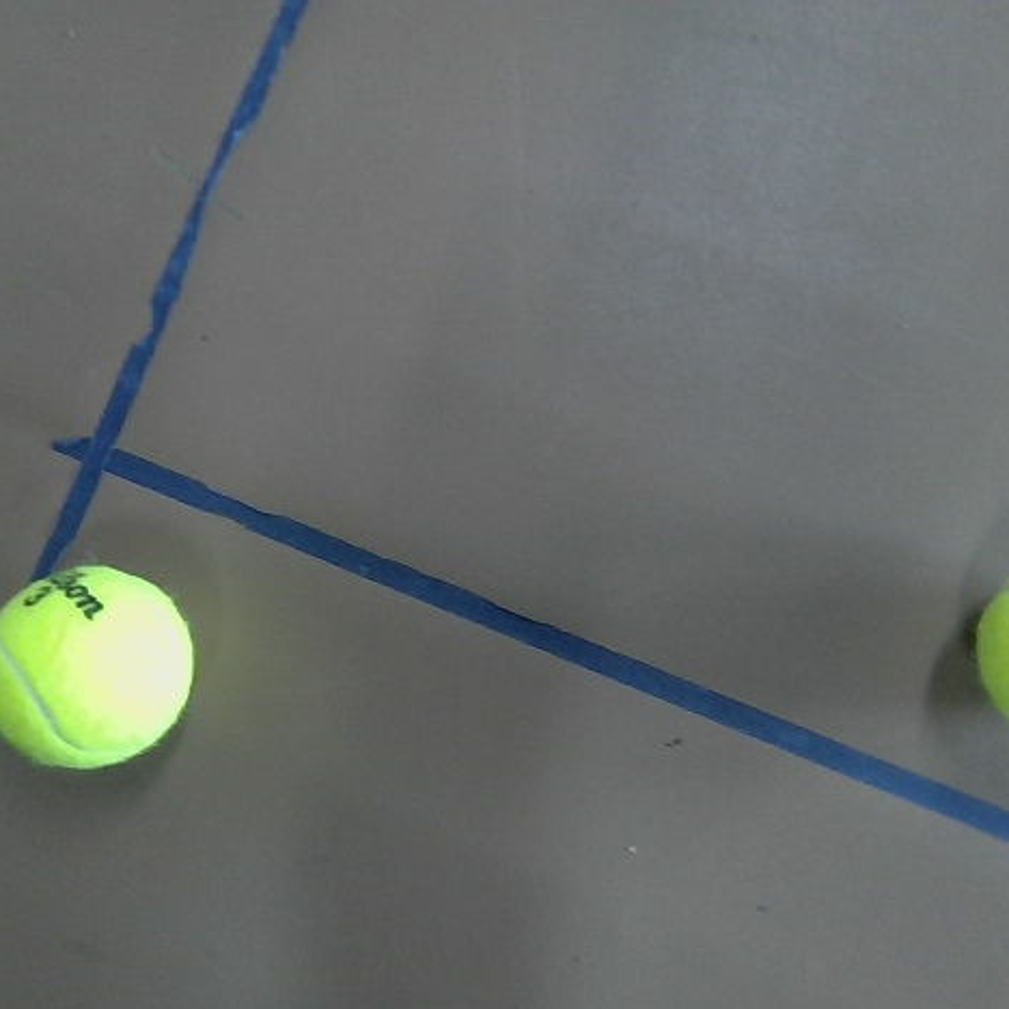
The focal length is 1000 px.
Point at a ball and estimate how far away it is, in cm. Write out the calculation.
Position in the image: (85, 662)
Edge pixels: (54, 573), (117, 762)
Apparent span = √((117 - 54)² + (762 - 573)²) = 199 px
Physical span ≈ 6.6 cm
Depth = focal length · physical span / apparent span = 1000 · 6.6 / 199 = 33.2 cm
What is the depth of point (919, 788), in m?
0.36
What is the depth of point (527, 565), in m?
0.37
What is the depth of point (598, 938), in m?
0.36
